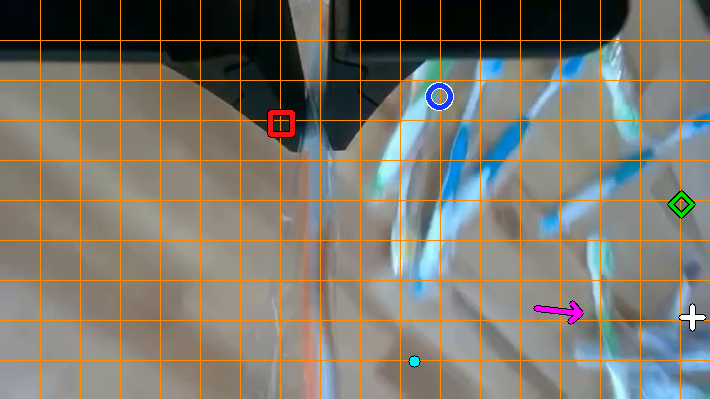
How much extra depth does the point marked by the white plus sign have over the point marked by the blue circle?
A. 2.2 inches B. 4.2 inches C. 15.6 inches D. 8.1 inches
B. 4.2 inches
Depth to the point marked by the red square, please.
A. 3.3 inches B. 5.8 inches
A. 3.3 inches
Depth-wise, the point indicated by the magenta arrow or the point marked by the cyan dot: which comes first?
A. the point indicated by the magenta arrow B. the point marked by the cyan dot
B. the point marked by the cyan dot
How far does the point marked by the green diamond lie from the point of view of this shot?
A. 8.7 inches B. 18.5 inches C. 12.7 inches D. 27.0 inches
C. 12.7 inches
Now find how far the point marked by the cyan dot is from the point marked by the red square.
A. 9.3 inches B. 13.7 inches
A. 9.3 inches
